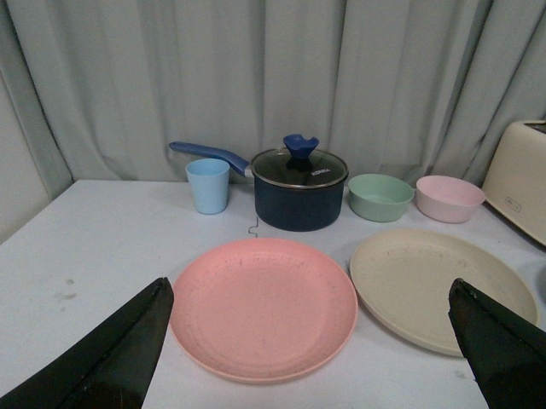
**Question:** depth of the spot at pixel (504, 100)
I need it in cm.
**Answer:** 60.1

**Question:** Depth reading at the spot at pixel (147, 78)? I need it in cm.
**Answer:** 57.6

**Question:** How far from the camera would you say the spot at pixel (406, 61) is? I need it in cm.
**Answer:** 56.9

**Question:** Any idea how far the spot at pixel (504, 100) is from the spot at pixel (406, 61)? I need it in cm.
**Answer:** 19.8

